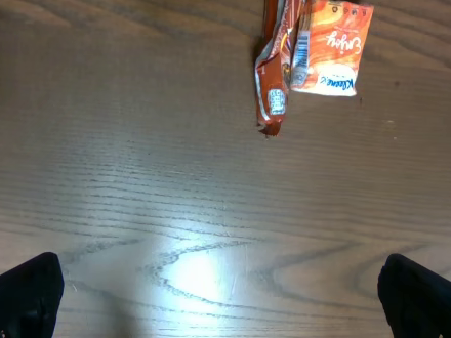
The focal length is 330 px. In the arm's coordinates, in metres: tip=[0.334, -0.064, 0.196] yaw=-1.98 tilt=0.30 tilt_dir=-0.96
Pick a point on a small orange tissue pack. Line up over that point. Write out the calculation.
Small orange tissue pack: at (331, 45)
Where the gripper would land: (181, 146)
Error right in the image: about 0.114 m
Error up in the image: about 0.086 m
Image right, in the arm's axes = (cos(yaw), sin(yaw)) = (cos(-1.98), sin(-1.98)) = (-0.398, -0.917)
Image up, in the arm's axes = (-sin(yaw), cos(yaw)) = (0.917, -0.398)
Move = error right * image right + error up * image up = 0.114 * (-0.398, -0.917) + 0.086 * (0.917, -0.398) = (0.033, -0.139) m
Target = tip + move = (0.334, -0.064) + (0.033, -0.139) = (0.367, -0.203) m
Distance to move = sqrt(0.033^2 + (-0.139)^2) = 0.143 m
Lined up already (within 0.02 m)? 0.143 >= 0.02, so no
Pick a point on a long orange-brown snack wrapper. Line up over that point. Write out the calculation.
Long orange-brown snack wrapper: at (279, 52)
Where the gripper would land: (181, 146)
Error right in the image: about 0.073 m
Error up in the image: about 0.078 m
Image right, in the arm's axes = (cos(yaw), sin(yaw)) = (cos(-1.98), sin(-1.98)) = (-0.398, -0.917)
Image up, in the arm's axes = (-sin(yaw), cos(yaw)) = (0.917, -0.398)
Move = error right * image right + error up * image up = 0.073 * (-0.398, -0.917) + 0.078 * (0.917, -0.398) = (0.042, -0.098) m
Target = tip + move = (0.334, -0.064) + (0.042, -0.098) = (0.376, -0.162) m
Distance to move = sqrt(0.042^2 + (-0.098)^2) = 0.107 m
Lined up already (within 0.02 m)? 0.107 >= 0.02, so no
